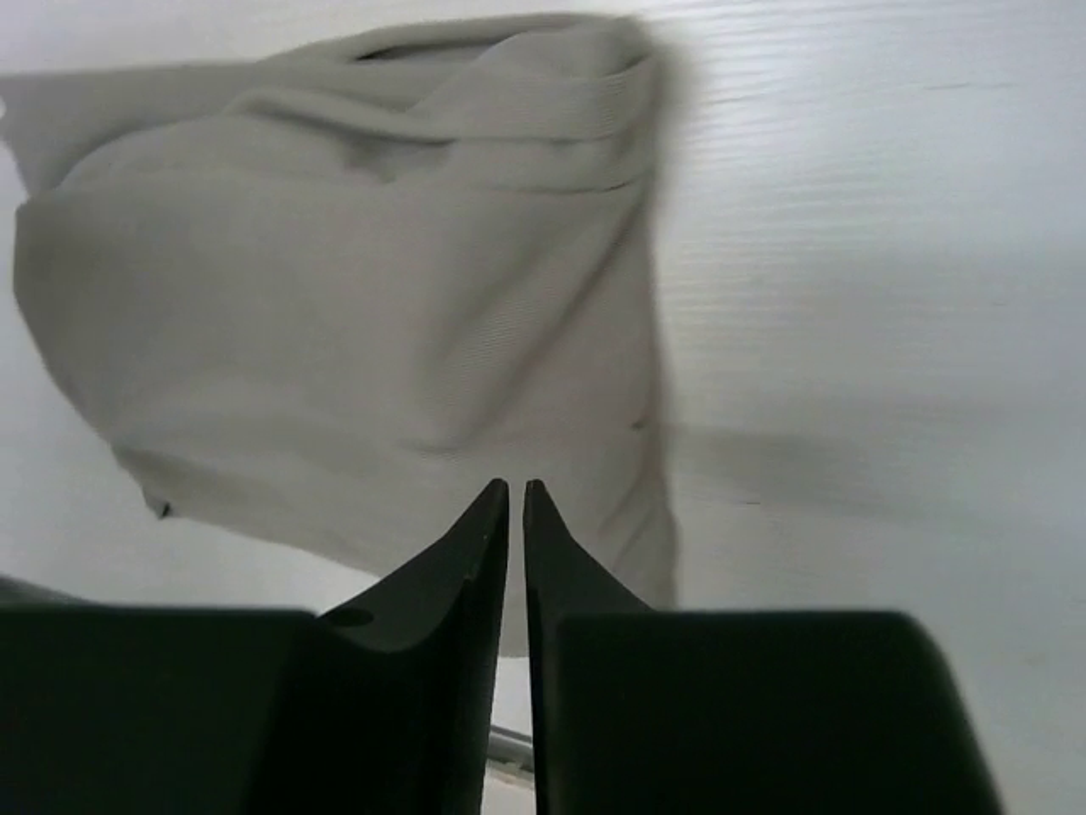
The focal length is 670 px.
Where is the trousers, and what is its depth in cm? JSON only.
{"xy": [357, 289], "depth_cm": 22.2}
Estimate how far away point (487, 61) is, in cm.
19.0
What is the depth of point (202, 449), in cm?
32.8
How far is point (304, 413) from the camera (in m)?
0.277
